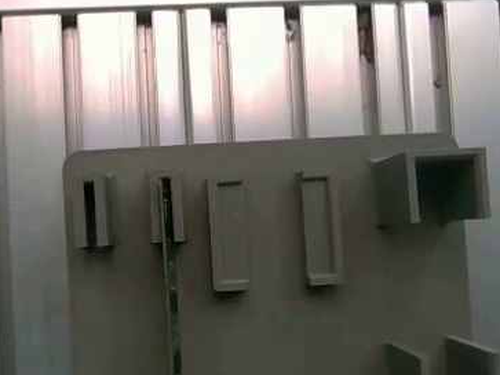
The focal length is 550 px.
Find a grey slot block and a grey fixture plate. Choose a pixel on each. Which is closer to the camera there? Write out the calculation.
Grey slot block: at (407, 192), depth ~ 24.7 cm
Grey fixture plate: at (287, 326), depth ~ 27.9 cm
Comparison: 24.7 < 27.9
Closer to the camera: grey slot block
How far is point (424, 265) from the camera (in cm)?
28.3
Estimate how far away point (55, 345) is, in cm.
28.1
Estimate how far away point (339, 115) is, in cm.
29.1
